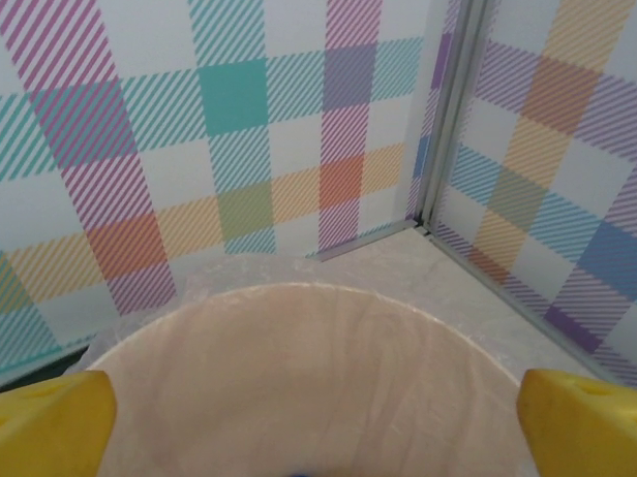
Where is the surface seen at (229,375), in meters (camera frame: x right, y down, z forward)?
(-0.064, 0.098, 0.288)

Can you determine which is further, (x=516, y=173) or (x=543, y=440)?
(x=516, y=173)

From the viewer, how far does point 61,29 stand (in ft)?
1.25

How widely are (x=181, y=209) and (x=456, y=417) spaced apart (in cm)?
44.0

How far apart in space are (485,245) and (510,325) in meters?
0.19

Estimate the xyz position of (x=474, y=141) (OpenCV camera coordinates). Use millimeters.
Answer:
(273, -170, 715)

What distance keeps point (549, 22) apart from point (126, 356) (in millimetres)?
643

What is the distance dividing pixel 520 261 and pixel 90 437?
2.438 feet

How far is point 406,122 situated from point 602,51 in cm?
28.2

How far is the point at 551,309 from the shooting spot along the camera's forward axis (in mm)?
683

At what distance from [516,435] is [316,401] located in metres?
0.16

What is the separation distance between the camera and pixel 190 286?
0.790 ft

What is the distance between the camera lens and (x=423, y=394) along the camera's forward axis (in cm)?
27.3

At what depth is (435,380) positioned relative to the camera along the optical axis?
0.848 feet

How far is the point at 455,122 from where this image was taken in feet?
2.34

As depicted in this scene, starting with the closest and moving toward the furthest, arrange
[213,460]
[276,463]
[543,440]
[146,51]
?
[543,440] < [213,460] < [276,463] < [146,51]

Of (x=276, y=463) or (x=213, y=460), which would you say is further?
(x=276, y=463)

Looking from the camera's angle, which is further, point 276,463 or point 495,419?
point 276,463

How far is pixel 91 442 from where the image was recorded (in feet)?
0.27

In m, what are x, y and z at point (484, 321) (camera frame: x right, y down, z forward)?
(0.257, 0.129, 0.630)

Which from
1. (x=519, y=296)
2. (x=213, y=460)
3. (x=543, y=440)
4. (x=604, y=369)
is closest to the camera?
(x=543, y=440)

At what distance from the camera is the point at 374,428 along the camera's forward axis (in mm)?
328

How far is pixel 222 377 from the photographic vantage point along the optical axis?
0.29 meters
